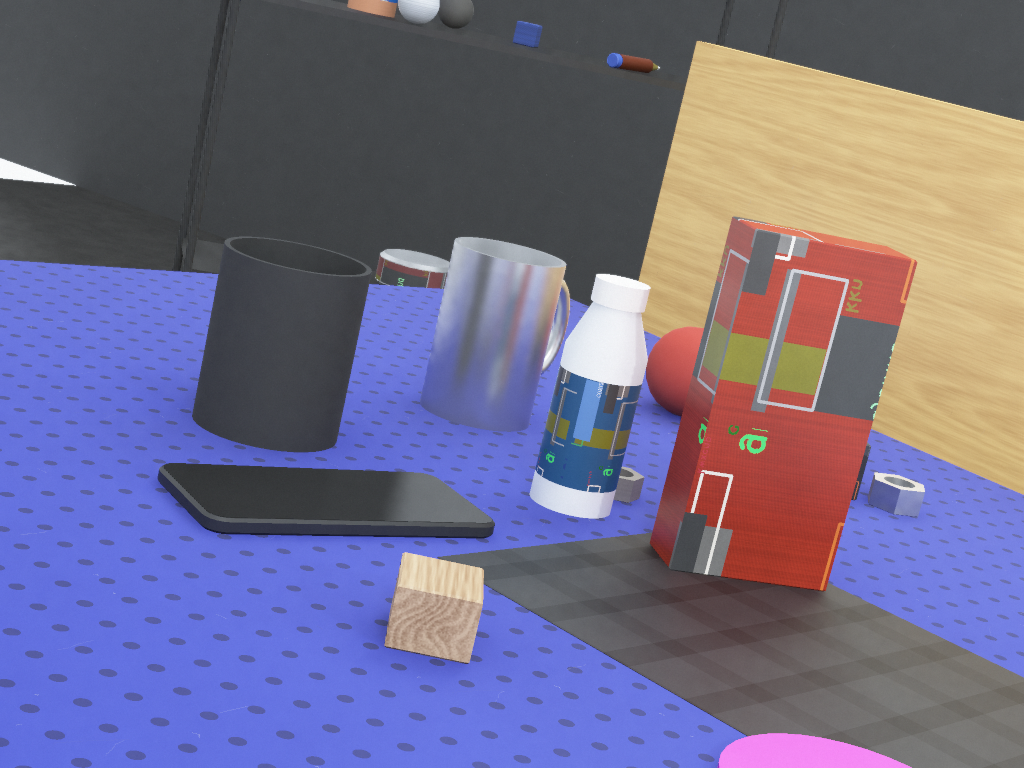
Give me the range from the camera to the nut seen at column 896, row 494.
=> 1111 millimeters
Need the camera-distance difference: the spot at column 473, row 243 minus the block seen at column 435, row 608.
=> 404 millimeters
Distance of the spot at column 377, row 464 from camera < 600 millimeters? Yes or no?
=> no
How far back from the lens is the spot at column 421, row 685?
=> 695 millimeters
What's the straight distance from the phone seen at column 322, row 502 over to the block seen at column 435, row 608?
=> 157 millimeters
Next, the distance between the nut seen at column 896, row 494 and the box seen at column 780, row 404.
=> 252 millimeters
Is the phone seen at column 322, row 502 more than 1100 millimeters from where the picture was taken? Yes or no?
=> no
